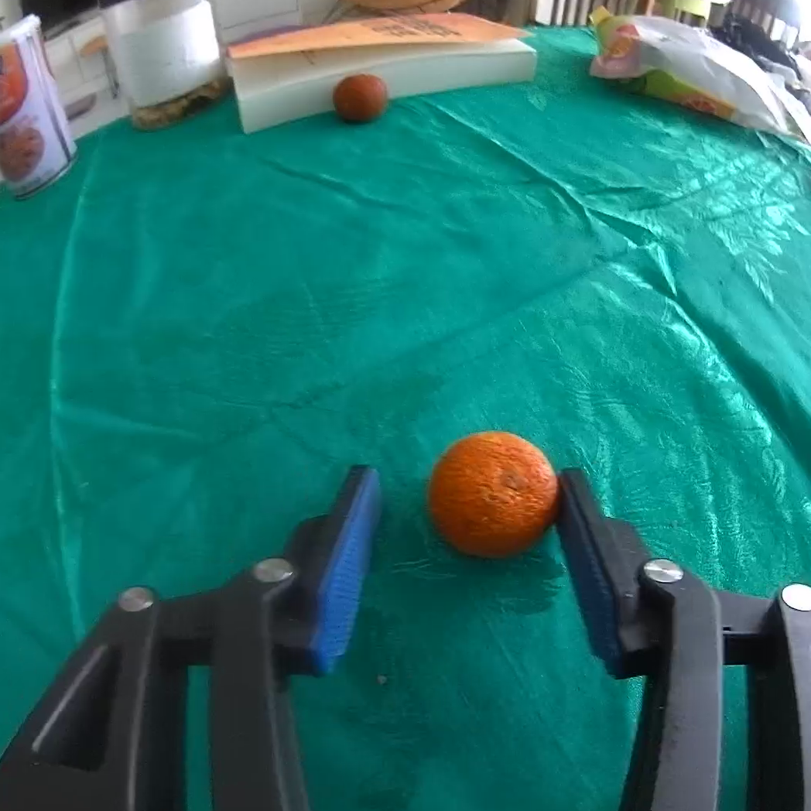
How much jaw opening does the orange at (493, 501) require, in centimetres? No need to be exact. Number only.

3

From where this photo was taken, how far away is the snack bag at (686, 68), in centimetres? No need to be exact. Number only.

27

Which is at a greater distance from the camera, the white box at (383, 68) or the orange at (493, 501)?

white box

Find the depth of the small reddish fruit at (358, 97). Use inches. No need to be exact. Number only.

9

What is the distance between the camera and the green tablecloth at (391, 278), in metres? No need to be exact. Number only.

0.17

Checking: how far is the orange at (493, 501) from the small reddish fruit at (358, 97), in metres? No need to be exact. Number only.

0.23

